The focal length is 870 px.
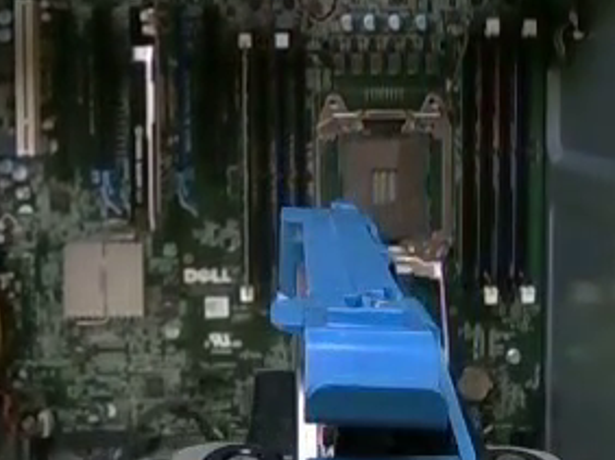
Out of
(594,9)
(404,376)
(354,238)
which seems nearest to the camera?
(404,376)

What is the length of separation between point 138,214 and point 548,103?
0.238m

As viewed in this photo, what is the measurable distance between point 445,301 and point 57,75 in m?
0.253

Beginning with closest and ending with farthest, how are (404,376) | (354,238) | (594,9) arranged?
1. (404,376)
2. (354,238)
3. (594,9)

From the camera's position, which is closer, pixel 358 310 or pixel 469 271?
pixel 358 310

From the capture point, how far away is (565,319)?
0.478 metres

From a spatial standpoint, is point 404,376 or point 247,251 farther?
point 247,251

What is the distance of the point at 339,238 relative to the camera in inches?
8.08

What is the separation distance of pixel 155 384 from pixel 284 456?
0.394 m

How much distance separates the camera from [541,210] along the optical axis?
495mm

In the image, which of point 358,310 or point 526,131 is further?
point 526,131

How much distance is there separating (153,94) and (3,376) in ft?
0.585

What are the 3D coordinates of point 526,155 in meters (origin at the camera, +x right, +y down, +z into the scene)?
(0.124, -0.042, 0.491)

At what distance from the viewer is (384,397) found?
0.116 m

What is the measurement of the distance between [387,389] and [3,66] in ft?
1.351

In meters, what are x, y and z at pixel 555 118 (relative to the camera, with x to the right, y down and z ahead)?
(0.139, -0.063, 0.487)

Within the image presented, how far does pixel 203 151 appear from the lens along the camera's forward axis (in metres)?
0.481

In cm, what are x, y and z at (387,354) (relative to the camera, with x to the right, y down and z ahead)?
(1.1, 1.7, 12.3)

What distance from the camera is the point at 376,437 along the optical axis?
118mm

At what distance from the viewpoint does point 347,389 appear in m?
0.116

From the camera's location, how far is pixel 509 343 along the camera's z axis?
51.0cm

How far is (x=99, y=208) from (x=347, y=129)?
14.6cm

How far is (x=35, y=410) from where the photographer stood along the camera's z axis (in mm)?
502
